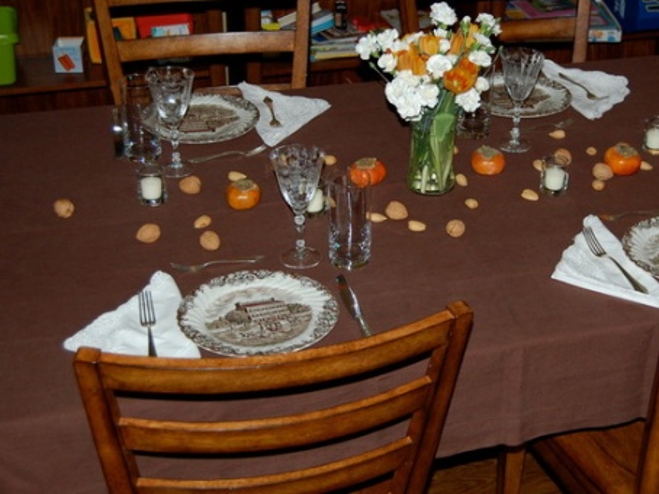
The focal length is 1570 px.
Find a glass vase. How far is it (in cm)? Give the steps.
Pixel: (433, 148)
Opposite edges: (426, 193), (444, 92)
Size in the image = √((444 − 426)² + (193 − 92)²) = 103 px
Real size ≈ 18.3 cm
Depth = focal length × real size ÷ size in the image = 1570 × 18.3 ÷ 103 = 278.9 cm
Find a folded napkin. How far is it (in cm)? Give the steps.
Pixel: (135, 334)
Opposite edges: (64, 345), (174, 317)
Size in the image = √((174 − 64)² + (345 − 317)²) = 114 px
Real size ≈ 17.6 cm
Depth = focal length × real size ÷ size in the image = 1570 × 17.6 ÷ 114 = 242.4 cm
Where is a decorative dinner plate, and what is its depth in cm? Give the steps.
Pixel: (257, 313)
Opposite edges: (179, 317), (337, 308)
Size in the image = √((337 − 179)² + (317 − 308)²) = 158 px
Real size ≈ 25.1 cm
Depth = focal length × real size ÷ size in the image = 1570 × 25.1 ÷ 158 = 249.4 cm
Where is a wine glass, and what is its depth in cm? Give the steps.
Pixel: (298, 195)
Opposite edges: (296, 144), (301, 268)
Size in the image = √((301 − 296)² + (268 − 144)²) = 124 px
Real size ≈ 20.7 cm
Depth = focal length × real size ÷ size in the image = 1570 × 20.7 ÷ 124 = 262.1 cm
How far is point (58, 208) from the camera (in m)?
2.711
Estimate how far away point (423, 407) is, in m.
2.313
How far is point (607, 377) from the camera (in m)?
2.503
